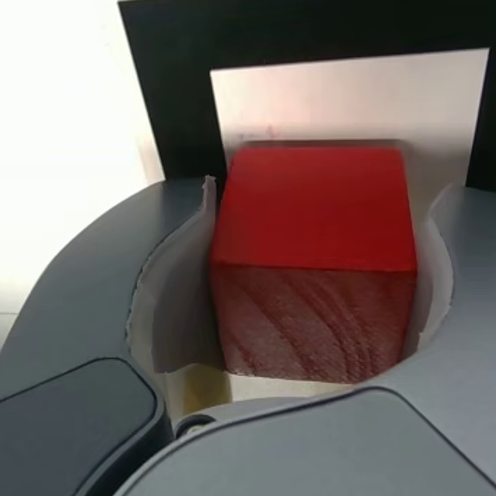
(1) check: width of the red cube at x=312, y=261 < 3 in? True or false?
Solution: true
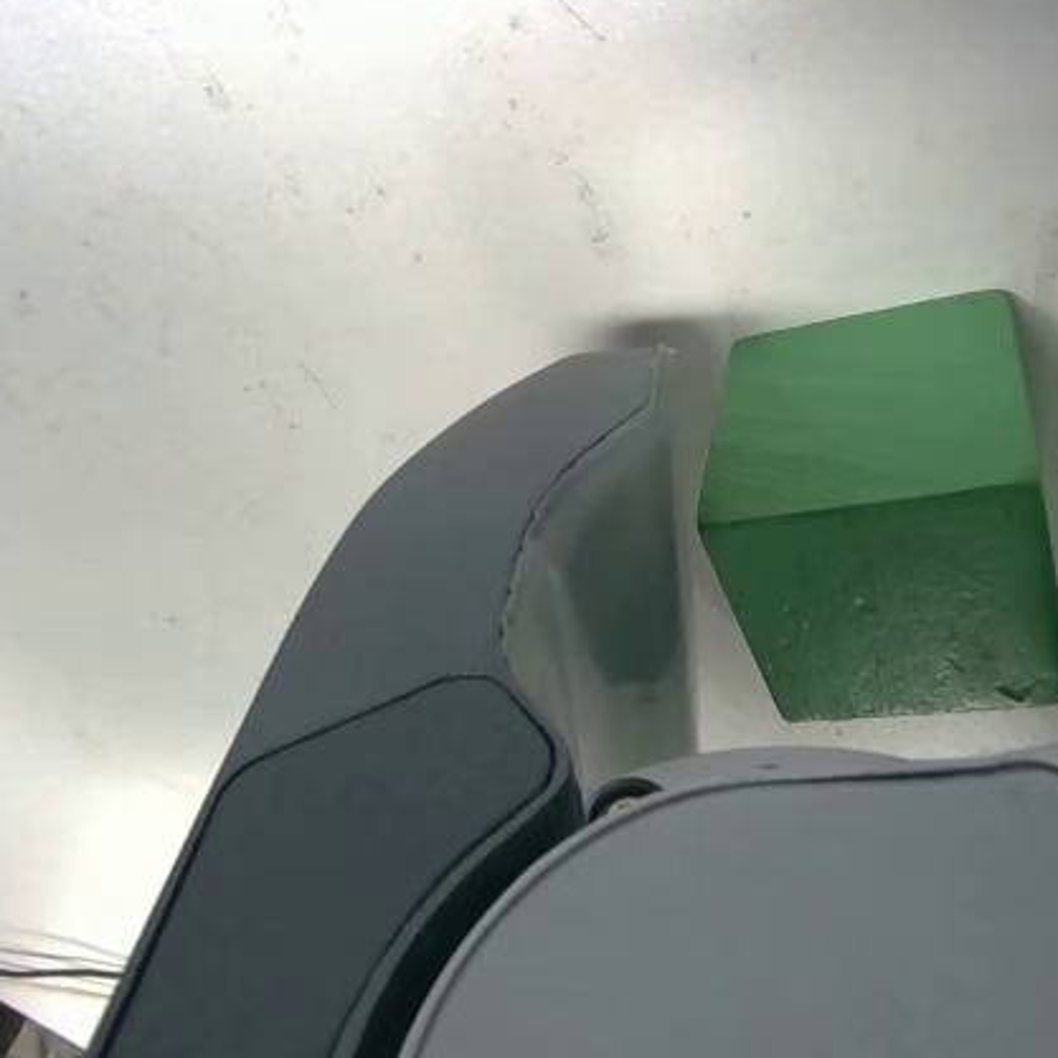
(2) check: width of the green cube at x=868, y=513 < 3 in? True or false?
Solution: true
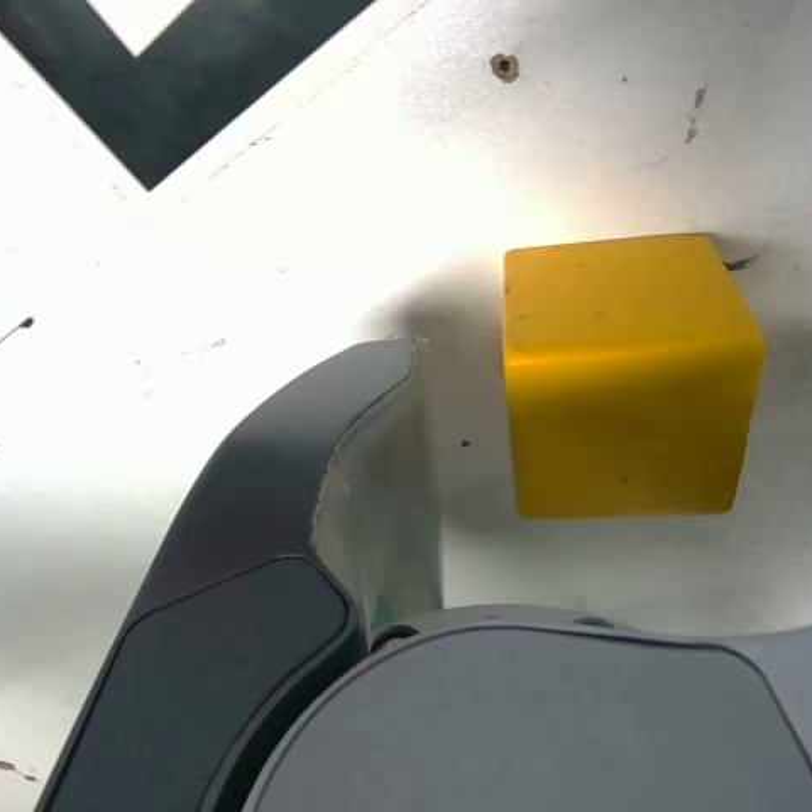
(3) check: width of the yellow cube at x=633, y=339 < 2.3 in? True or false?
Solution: true
